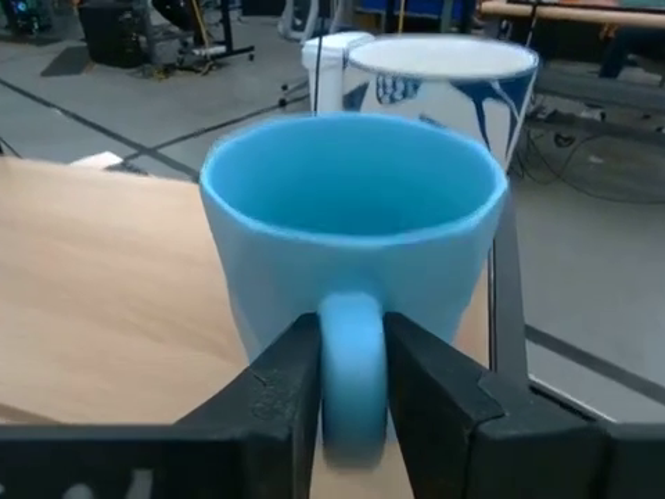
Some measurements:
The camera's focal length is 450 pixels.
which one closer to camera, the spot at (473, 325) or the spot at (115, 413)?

The spot at (115, 413).

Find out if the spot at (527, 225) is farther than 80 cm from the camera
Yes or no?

Yes.

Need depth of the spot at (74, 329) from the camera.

~21.0 cm.

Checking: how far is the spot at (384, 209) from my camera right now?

~17.8 cm.

